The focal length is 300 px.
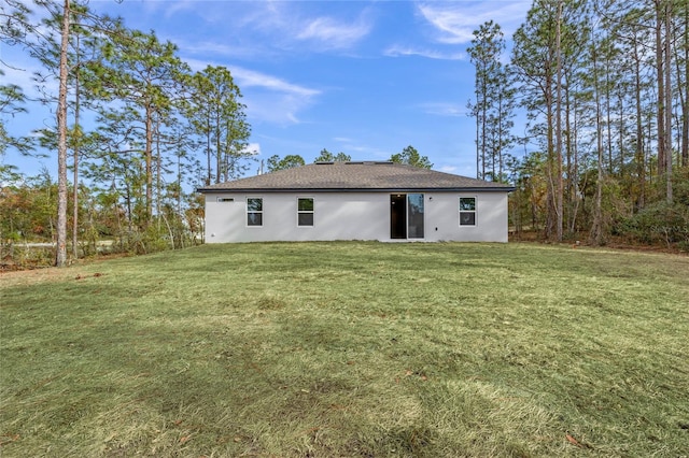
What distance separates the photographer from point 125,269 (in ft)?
19.4

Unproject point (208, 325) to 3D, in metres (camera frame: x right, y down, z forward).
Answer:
(-1.26, 0.89, 2.77)

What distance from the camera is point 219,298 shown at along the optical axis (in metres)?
3.68

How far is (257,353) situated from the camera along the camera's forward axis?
2.19 m

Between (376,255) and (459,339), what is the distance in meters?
4.98

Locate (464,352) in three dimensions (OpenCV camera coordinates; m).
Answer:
(0.88, 0.90, 2.19)

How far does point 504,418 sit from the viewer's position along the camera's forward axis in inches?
57.2

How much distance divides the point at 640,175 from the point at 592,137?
2572 mm

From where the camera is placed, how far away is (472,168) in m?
19.9

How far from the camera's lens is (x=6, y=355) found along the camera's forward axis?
7.22 ft

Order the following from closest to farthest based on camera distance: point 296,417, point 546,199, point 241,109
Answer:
point 296,417 < point 546,199 < point 241,109

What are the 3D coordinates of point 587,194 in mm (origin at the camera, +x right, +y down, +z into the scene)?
(12029, -1734, 14875)

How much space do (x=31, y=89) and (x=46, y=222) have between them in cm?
439

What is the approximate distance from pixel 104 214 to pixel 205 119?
8490 millimetres

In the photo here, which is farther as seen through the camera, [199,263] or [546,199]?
[546,199]

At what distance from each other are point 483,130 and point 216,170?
16.8 m

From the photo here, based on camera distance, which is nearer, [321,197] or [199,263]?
[199,263]

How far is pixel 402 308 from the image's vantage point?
3.27m

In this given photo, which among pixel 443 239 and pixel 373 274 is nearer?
pixel 373 274

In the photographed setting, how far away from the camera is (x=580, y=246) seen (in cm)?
976

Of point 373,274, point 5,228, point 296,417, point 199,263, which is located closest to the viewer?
point 296,417

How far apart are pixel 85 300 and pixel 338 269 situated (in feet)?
11.9

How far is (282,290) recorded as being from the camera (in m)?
4.04
